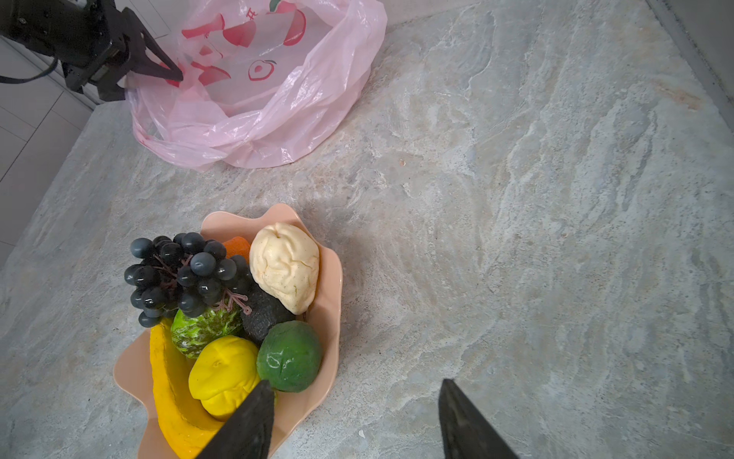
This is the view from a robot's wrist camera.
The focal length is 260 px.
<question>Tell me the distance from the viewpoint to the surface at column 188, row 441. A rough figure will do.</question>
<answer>Depth: 8 in.</answer>
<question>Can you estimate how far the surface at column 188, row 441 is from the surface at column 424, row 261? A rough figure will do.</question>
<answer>10 in or so.</answer>
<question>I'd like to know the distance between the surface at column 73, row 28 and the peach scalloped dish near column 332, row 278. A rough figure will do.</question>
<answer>Just about 14 in.</answer>
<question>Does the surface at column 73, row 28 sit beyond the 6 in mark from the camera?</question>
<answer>yes</answer>
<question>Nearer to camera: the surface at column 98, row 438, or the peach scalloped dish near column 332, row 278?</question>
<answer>It's the peach scalloped dish near column 332, row 278.</answer>
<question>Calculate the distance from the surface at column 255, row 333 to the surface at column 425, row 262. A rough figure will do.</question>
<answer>Around 8 in.</answer>
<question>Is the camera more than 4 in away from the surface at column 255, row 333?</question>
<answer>yes</answer>
